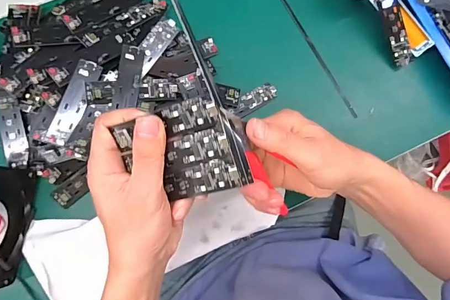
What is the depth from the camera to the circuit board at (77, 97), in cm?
35.5
